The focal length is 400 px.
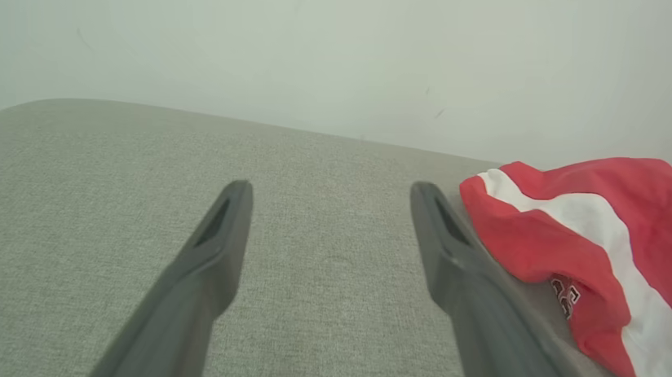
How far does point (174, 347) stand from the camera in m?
0.065

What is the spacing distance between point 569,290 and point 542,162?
1.754 feet

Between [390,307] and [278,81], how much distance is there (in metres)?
0.482

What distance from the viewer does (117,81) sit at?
24.76 inches

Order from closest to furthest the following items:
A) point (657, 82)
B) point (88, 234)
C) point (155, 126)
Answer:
point (88, 234) < point (155, 126) < point (657, 82)

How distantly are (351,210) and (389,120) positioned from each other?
38.7 centimetres

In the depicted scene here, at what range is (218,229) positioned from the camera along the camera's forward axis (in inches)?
3.52

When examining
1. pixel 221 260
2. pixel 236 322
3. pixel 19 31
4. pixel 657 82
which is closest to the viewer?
pixel 221 260

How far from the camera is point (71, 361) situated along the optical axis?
0.191 meters

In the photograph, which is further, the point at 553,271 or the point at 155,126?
the point at 155,126

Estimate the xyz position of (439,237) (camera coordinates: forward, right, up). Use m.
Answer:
(0.092, 0.024, -0.011)

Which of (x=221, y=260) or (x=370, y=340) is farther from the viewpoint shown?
(x=370, y=340)

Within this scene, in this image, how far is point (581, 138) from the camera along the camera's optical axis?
732 millimetres

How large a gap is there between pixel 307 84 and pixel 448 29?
24.0 centimetres

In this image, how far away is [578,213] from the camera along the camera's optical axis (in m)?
0.295

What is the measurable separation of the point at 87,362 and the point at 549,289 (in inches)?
12.04

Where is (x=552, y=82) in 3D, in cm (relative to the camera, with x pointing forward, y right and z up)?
(67.9, 36.8, 18.0)

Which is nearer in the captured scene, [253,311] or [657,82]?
[253,311]

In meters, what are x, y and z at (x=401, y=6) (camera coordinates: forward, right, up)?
(0.606, 0.103, 0.280)

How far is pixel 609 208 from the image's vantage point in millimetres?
291

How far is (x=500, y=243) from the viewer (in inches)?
12.59

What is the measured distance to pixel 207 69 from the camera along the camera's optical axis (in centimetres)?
63.1

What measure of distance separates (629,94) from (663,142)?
0.452 ft
